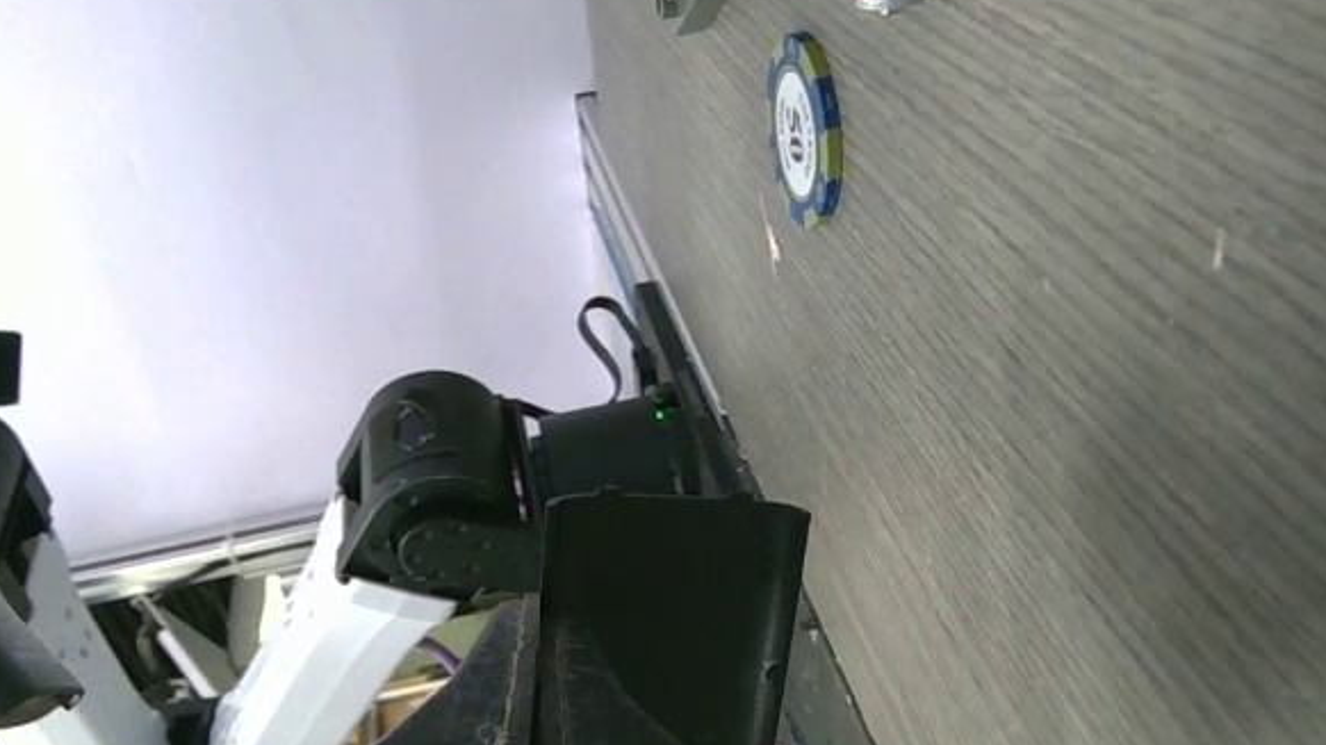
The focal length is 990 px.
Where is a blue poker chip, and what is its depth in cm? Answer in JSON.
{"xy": [805, 115], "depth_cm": 20.1}
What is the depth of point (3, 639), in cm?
16.2
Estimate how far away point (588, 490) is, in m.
0.384
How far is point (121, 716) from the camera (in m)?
0.488
